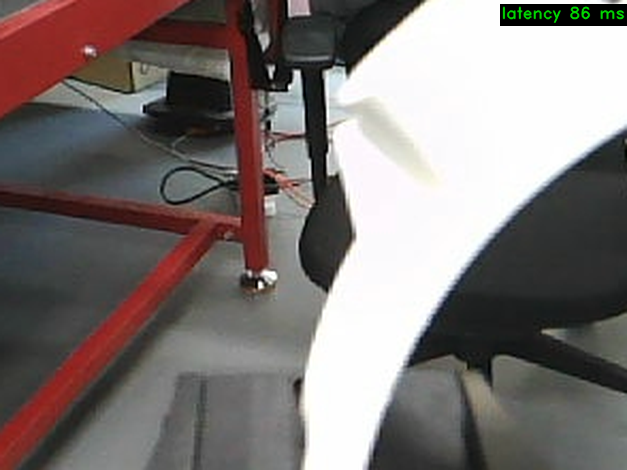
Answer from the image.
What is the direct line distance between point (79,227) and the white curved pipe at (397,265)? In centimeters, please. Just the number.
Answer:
254
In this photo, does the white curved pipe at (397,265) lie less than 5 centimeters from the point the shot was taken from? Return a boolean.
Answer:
False
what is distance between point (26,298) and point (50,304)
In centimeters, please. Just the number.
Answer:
7
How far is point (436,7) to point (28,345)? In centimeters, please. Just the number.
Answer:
214
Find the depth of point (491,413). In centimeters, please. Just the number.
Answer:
10
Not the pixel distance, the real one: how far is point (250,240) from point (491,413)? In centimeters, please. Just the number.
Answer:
211
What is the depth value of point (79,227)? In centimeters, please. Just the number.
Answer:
257
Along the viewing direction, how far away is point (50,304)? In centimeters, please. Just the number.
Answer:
227
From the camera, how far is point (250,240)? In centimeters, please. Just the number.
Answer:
221
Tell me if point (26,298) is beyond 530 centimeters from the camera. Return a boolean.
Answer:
False
